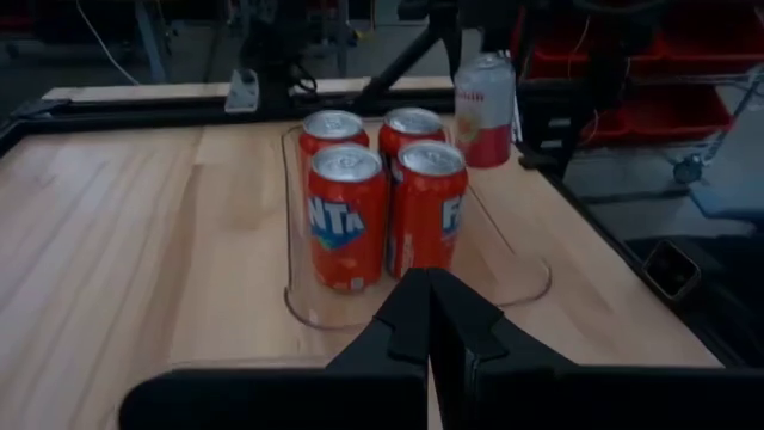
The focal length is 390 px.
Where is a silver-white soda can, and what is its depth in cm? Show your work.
Pixel: (484, 79)
Edges: (485, 54), (485, 166)
Span in the image = 166 - 54 = 112 px
Actual span ≈ 12.7 cm
Distance from the camera = focal length · actual span / span in the image = 390 · 12.7 / 112 = 44.2 cm
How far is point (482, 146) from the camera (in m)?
0.46
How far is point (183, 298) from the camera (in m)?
0.35
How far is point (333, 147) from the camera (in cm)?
30.7
